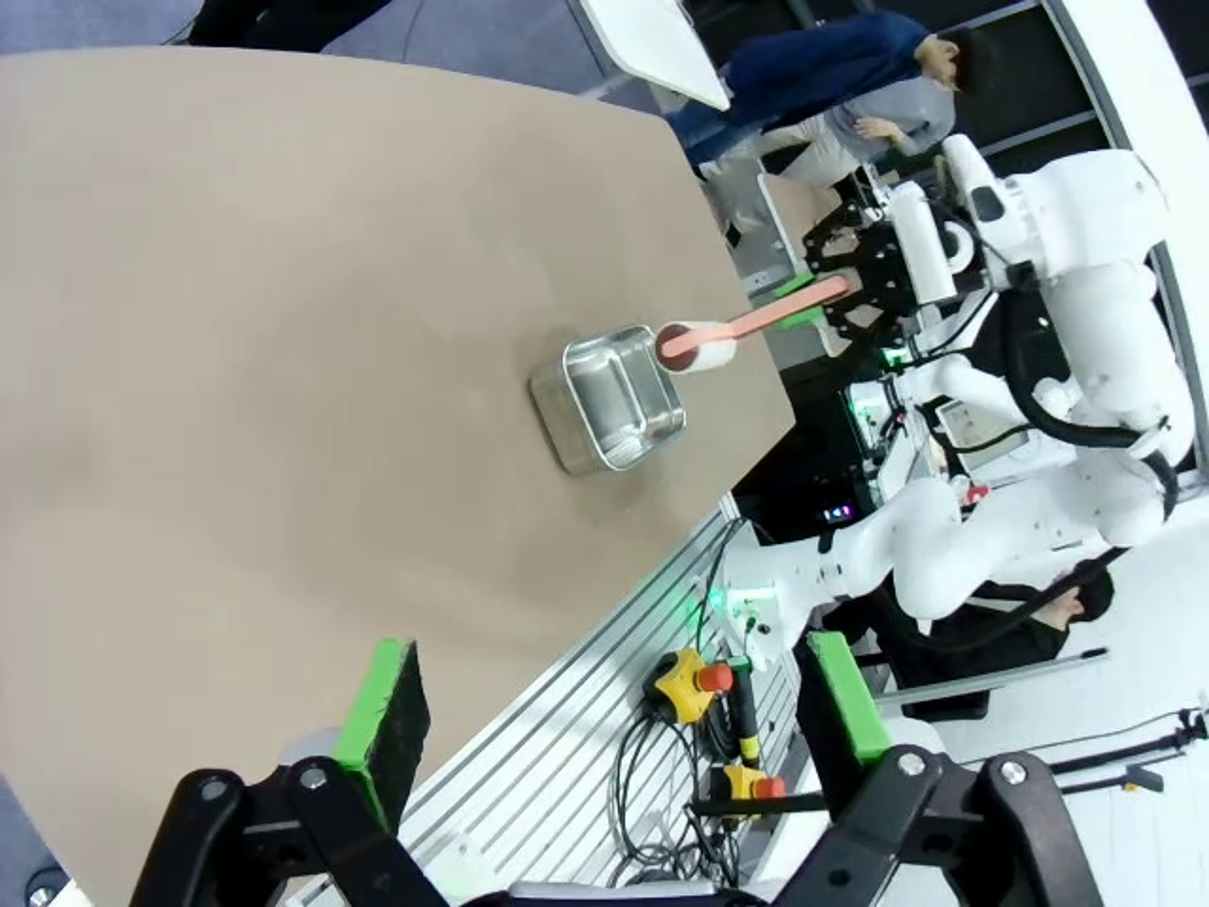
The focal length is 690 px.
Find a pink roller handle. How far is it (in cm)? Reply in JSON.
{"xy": [828, 288], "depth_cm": 54.5}
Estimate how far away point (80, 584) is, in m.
0.294
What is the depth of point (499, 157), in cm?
69.6
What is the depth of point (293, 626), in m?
0.398
